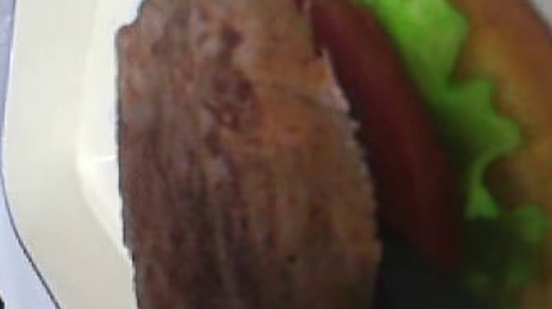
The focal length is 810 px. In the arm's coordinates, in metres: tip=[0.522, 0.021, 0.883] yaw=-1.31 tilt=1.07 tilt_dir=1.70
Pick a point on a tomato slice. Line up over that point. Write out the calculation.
Tomato slice: pixel (420, 202)
Where the gripper would land: (180, 254)
Gap right in the image ≈ 0.022 m
Gap up in the image ≈ 0.011 m
Image right, in the arm's axes = (cos(yaw), sin(yaw)) = (cos(-1.31), sin(-1.31)) = (0.258, -0.966)
Image up, in the arm's axes = (-sin(yaw), cos(yaw)) = (0.966, 0.258)
Move = gap right · image right + gap up · image up = 0.022 · (0.258, -0.966) + 0.011 · (0.966, 0.258) = (0.016, -0.018) m
Goal = tip + move = (0.522, 0.021) + (0.016, -0.018) = (0.538, 0.003) m
Distance to move = √(0.016² + (-0.018)²) = 0.024 m
Lined up already (within 0.02 m)? 0.024 ≥ 0.02, so no
